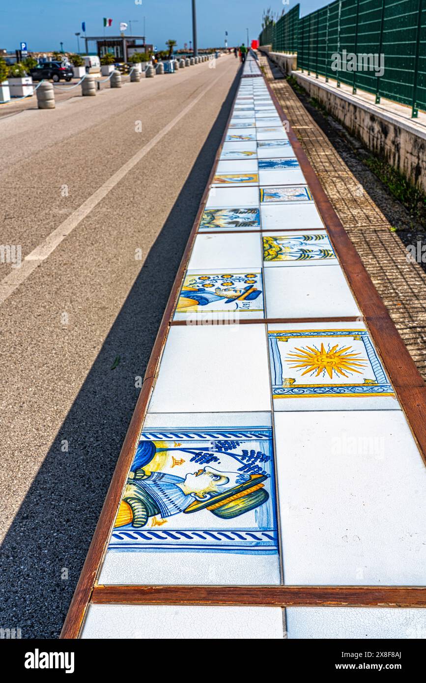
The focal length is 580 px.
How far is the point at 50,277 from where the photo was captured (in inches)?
184

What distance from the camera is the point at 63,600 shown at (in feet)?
6.29

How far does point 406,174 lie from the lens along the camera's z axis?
640 centimetres

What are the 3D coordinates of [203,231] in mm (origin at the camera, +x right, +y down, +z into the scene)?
(-88, -982, 5180)

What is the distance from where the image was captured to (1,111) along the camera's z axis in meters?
18.7

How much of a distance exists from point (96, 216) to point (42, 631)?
16.6 ft

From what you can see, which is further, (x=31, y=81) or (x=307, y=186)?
(x=31, y=81)

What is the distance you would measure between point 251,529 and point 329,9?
16.0 meters

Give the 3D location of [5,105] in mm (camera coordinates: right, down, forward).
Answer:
(-7414, -8442, 20719)

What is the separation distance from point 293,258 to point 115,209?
113 inches

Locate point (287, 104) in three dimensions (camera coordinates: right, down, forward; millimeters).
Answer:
(1968, -6246, 15266)

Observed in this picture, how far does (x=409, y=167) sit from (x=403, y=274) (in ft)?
8.08

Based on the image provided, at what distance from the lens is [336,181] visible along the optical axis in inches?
279

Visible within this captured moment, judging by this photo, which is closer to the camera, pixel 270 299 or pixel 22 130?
pixel 270 299

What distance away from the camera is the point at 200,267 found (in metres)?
4.31

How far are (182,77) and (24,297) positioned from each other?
104 feet

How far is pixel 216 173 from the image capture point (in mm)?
7324

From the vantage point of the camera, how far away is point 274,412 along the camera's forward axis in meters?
2.55

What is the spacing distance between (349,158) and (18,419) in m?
6.86

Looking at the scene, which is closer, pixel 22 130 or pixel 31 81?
pixel 22 130

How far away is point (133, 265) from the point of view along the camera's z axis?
194 inches
